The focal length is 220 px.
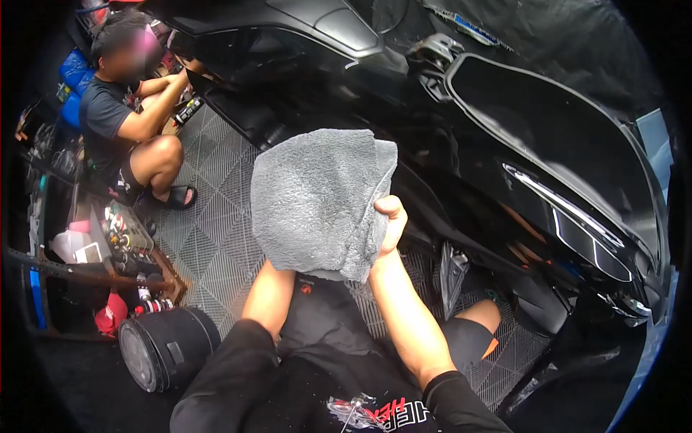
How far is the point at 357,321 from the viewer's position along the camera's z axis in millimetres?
529

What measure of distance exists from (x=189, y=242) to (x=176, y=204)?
0.218 m

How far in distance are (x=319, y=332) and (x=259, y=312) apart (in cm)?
17.7

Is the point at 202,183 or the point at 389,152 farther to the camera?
the point at 202,183

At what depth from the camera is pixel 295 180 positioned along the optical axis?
10.83 inches

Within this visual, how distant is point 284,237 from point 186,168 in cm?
108.8

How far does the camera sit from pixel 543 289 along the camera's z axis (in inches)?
13.36

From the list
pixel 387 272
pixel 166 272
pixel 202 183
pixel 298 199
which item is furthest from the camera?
pixel 202 183

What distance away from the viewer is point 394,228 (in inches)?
11.58

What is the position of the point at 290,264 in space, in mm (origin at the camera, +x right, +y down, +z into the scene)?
(-82, 74, 309)

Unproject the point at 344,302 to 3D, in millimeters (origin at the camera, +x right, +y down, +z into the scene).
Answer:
(-7, 224, 526)

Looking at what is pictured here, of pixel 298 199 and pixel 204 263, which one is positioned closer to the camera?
pixel 298 199

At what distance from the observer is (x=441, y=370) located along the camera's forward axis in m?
0.282

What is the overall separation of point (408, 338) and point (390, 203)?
8.88 inches

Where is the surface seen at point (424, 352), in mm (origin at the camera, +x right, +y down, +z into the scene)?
(129, 231, 300)

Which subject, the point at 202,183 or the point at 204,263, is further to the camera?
the point at 202,183

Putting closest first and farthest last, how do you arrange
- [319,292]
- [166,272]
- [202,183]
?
1. [319,292]
2. [166,272]
3. [202,183]

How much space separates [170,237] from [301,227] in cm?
103.8

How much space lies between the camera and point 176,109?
1.052 metres

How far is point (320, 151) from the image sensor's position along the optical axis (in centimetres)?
26.8

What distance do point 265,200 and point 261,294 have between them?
0.193 meters

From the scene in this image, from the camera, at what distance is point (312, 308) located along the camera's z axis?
0.482 m

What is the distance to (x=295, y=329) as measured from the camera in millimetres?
455
